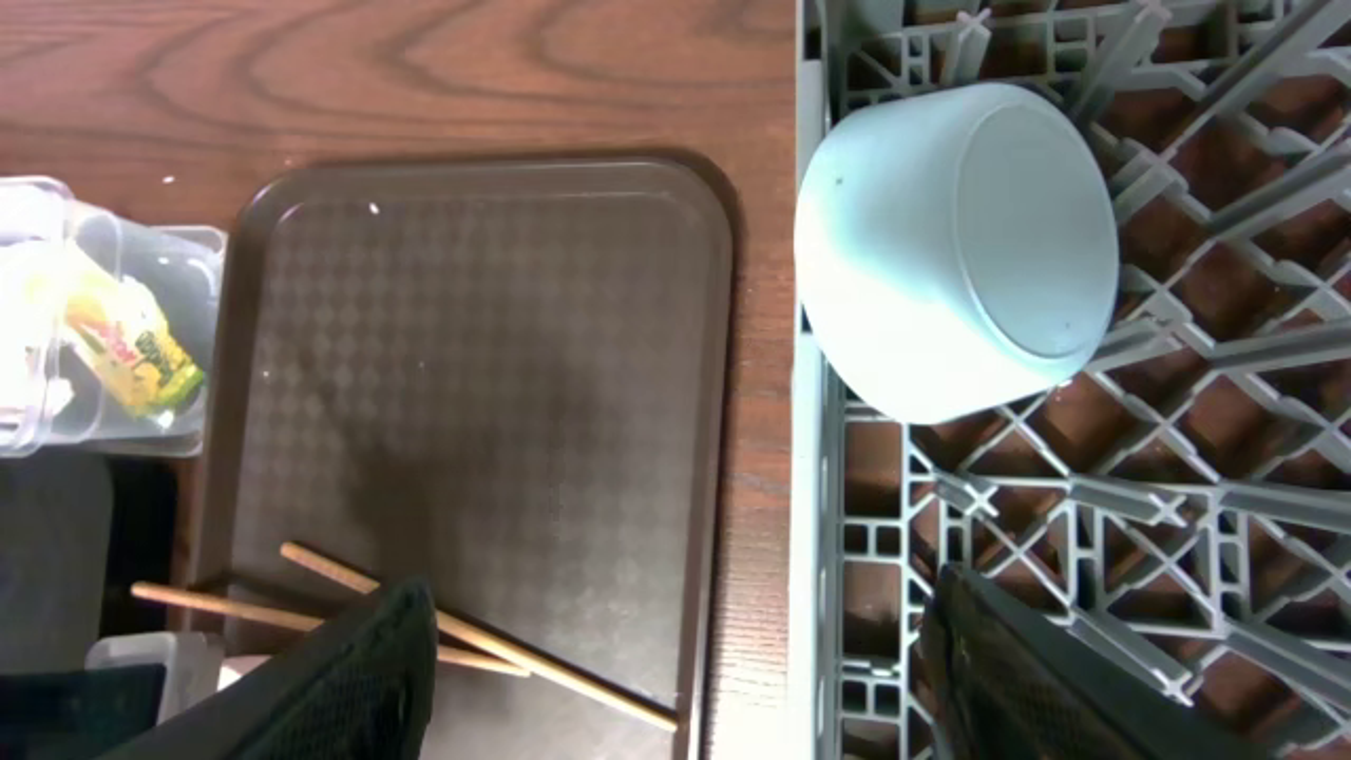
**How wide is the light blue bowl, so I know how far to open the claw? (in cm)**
11 centimeters or so.

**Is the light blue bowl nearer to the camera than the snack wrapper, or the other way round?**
The nearer one is the light blue bowl.

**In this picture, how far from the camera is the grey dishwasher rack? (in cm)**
Looks like 27 centimeters.

